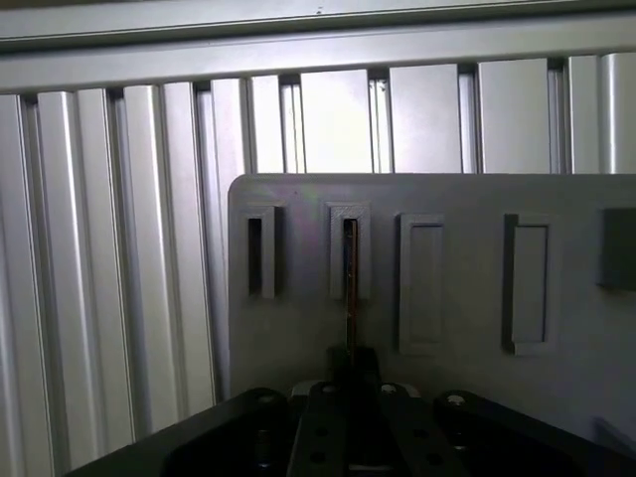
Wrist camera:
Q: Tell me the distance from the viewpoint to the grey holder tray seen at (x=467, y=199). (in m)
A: It's roughly 0.165 m from the lens.
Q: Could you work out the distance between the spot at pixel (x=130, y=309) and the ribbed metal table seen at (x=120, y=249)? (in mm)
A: About 28 mm, straight-line.
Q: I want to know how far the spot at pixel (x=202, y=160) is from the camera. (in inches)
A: Approximately 7.0 in.
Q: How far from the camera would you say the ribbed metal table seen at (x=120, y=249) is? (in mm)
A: About 180 mm.
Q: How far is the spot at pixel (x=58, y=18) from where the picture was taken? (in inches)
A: Depth: 6.8 in.
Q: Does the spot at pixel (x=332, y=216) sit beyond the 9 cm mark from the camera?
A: yes
